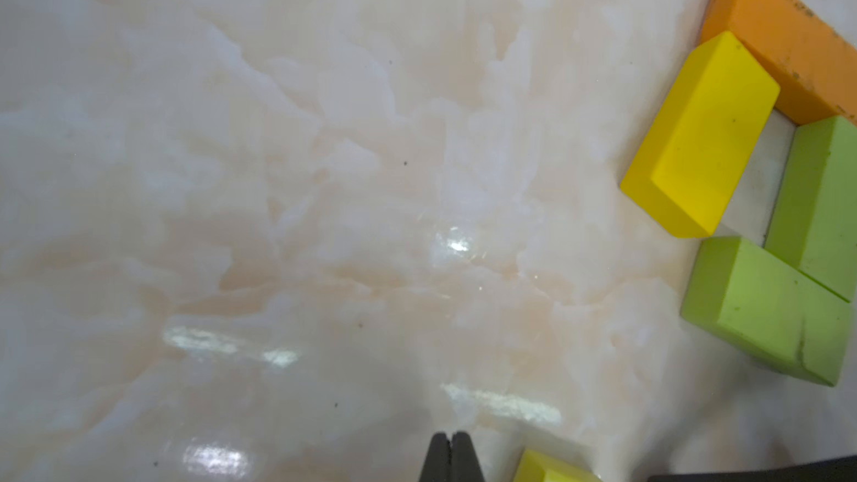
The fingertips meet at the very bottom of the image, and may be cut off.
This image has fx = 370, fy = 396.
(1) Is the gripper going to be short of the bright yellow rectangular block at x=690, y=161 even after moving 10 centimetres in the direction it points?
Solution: no
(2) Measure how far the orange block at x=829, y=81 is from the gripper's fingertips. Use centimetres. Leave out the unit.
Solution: 18.2
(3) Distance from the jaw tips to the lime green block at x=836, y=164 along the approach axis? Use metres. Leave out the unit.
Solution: 0.072
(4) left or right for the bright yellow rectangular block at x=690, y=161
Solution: right
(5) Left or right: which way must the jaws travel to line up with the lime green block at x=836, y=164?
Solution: right
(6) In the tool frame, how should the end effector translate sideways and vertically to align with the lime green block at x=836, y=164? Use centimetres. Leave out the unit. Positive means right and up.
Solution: 14.2, 5.2
